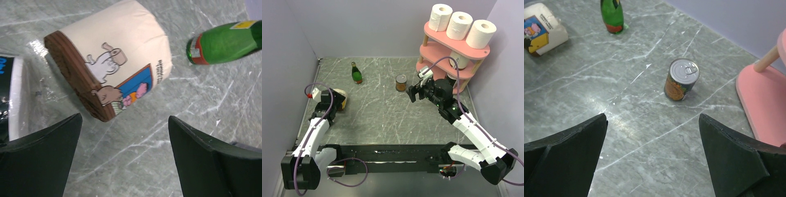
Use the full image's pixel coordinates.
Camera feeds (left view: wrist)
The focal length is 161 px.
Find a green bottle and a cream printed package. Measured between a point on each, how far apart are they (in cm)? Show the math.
Green bottle: pixel (225, 43), depth ~ 26.7 cm
Cream printed package: pixel (110, 62), depth ~ 15.1 cm
Gap across the image ~ 18.8 cm
Depth gap = 26.7 - 15.1 = 11.6 cm
Total distance = sqrt(gap across the image**2 + depth gap**2) = sqrt(18.8**2 + 11.6**2) = 22.1 cm
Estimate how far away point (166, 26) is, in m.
0.311
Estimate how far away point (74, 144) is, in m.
0.134
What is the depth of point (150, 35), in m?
0.168
